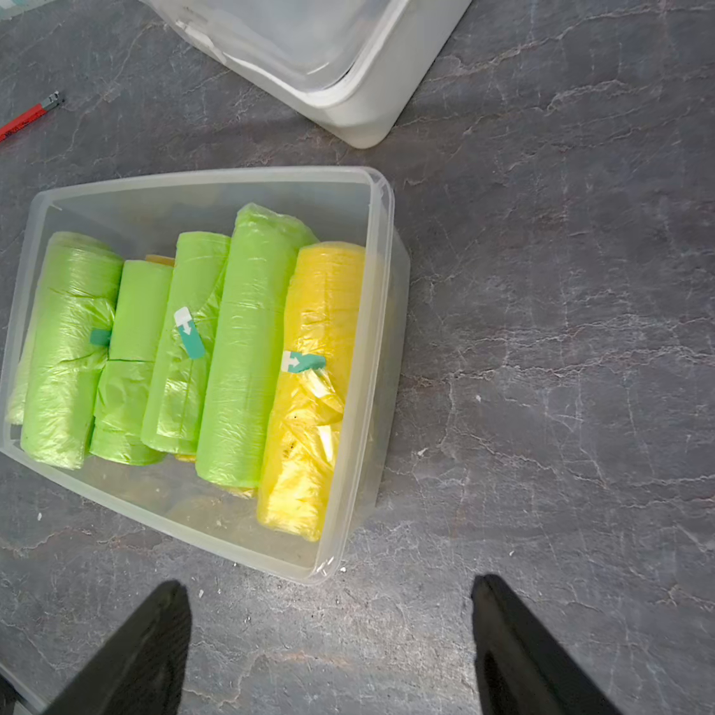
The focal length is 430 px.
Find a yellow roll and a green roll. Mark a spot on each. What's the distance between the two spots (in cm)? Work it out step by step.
Yellow roll: at (324, 288), depth ≈ 21.4 cm
Green roll: at (269, 234), depth ≈ 23.6 cm
Offset across the image ≈ 4.4 cm
Depth offset = 23.6 - 21.4 = 2.2 cm
Distance = √(offset across the image² + depth offset²) = √(4.4² + 2.2²) = 4.9 cm
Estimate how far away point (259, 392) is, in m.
0.238
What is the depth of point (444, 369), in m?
0.277
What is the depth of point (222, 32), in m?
0.270
